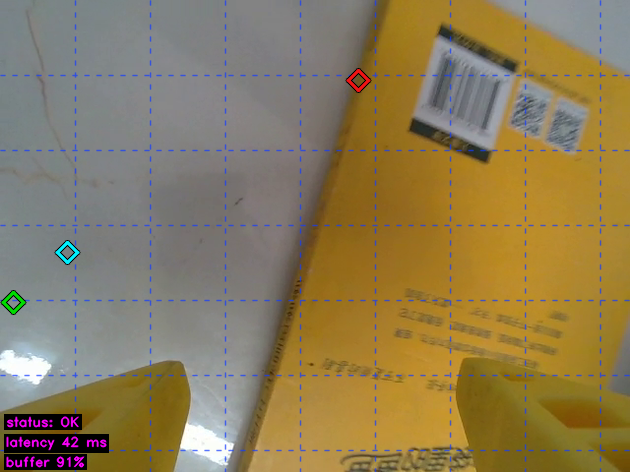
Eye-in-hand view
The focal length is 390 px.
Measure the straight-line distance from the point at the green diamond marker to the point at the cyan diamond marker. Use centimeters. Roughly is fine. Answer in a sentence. They're about 2 cm apart.
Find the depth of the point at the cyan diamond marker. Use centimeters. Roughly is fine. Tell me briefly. About 11 cm.
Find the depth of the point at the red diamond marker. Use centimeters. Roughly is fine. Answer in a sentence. The point at the red diamond marker sits about 13 cm away.
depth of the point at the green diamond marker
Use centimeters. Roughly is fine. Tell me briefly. Roughly 11 cm from the viewpoint.
